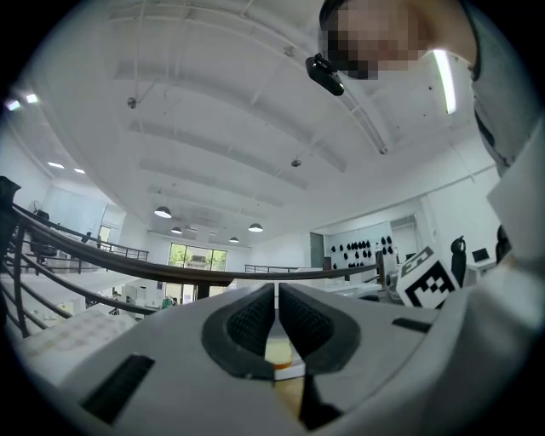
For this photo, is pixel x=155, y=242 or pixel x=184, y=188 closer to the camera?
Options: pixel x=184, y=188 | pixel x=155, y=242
pixel x=184, y=188

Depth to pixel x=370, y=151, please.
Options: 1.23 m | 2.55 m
2.55 m

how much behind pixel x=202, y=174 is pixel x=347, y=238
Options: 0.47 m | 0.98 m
0.98 m

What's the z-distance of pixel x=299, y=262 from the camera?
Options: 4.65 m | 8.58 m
4.65 m

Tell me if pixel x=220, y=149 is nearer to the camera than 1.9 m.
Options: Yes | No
No

